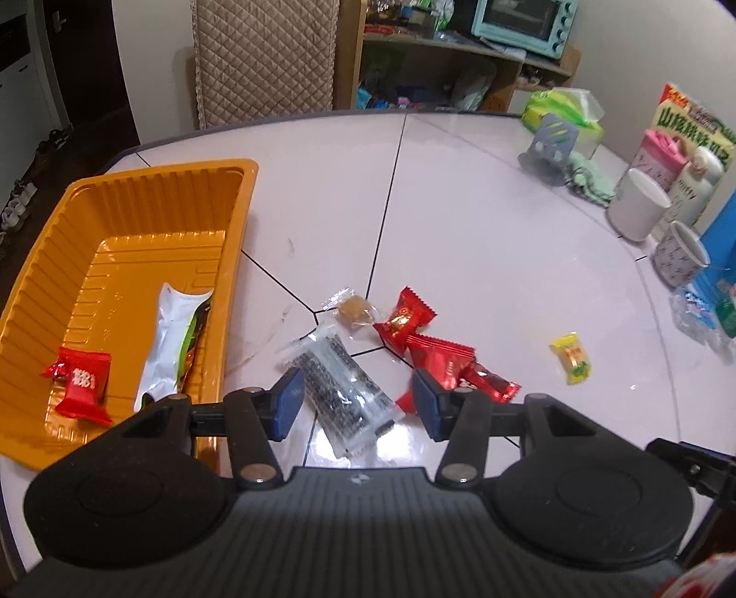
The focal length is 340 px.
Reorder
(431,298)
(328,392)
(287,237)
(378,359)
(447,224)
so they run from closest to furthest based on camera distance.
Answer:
(328,392)
(378,359)
(431,298)
(287,237)
(447,224)

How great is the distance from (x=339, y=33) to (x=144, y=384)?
1.036 meters

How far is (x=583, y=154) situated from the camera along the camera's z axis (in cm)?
50.1

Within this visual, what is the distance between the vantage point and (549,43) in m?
0.904

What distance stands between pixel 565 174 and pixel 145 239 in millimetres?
591

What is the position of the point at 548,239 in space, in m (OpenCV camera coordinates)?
(0.230, -0.062, 0.369)

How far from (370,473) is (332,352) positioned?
6.84 inches

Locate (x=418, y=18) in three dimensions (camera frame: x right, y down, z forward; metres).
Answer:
(0.184, -0.834, 0.793)

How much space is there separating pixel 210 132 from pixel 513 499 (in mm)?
540

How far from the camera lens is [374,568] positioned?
0.038 meters

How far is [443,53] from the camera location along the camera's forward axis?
114.6 centimetres

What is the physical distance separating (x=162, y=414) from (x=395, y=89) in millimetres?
1357

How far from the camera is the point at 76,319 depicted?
241 mm

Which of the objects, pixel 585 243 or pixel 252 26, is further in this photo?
pixel 252 26

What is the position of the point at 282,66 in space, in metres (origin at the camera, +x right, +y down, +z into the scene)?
(-0.232, -0.685, 0.865)

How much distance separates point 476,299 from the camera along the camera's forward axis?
305 millimetres

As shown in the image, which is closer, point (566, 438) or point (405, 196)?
point (566, 438)

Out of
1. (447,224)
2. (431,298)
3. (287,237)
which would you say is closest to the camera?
(431,298)

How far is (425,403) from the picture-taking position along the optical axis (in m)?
0.114

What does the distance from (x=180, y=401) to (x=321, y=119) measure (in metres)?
0.496

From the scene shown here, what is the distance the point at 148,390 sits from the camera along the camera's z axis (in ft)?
0.637

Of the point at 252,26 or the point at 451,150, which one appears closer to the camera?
the point at 451,150

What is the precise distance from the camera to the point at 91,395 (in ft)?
0.603
